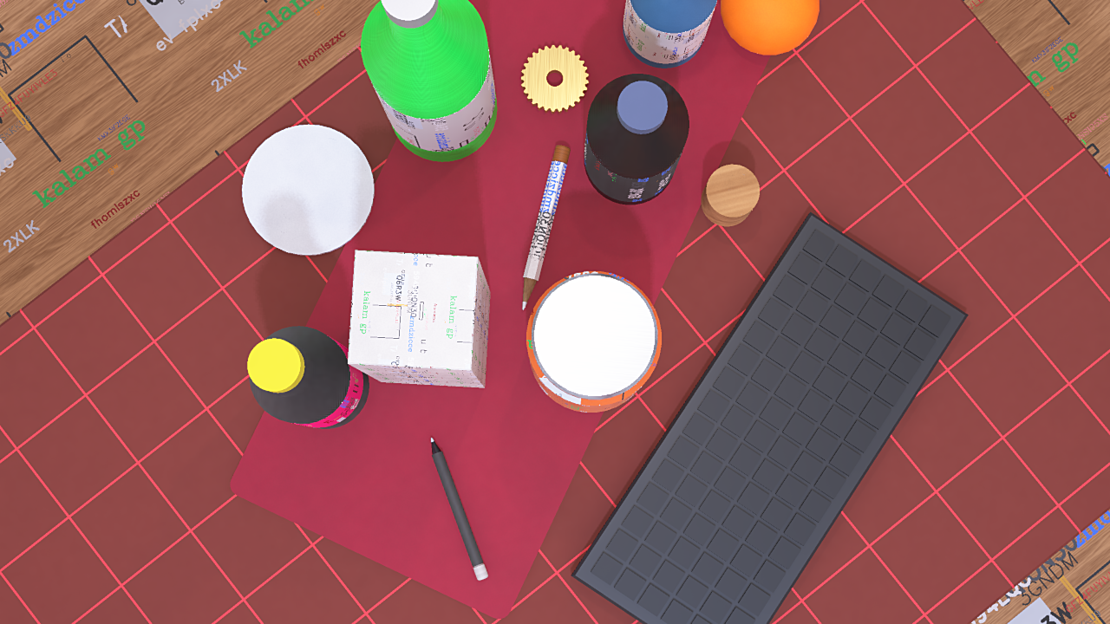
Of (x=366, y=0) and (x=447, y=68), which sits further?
(x=366, y=0)

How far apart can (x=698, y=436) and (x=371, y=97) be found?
33.1cm

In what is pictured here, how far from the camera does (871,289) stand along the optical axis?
4.043ft

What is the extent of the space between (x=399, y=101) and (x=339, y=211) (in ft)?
0.640

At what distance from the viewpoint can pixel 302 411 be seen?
3.550ft

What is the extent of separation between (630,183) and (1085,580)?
3.724 ft

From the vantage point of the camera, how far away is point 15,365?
4.073 ft

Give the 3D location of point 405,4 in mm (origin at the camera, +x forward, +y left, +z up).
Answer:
(956, 80, 165)

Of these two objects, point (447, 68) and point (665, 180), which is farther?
point (665, 180)

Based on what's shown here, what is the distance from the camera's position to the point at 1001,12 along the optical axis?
2123 millimetres

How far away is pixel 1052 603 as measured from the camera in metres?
2.059

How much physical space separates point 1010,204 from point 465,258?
1.411 ft

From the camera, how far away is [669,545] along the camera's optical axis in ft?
3.980

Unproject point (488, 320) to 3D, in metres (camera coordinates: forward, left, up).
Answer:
(1.237, 0.046, -0.006)

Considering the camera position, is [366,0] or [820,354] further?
[366,0]

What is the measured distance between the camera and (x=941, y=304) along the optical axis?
1231 mm

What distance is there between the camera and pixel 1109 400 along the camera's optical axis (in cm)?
123.9
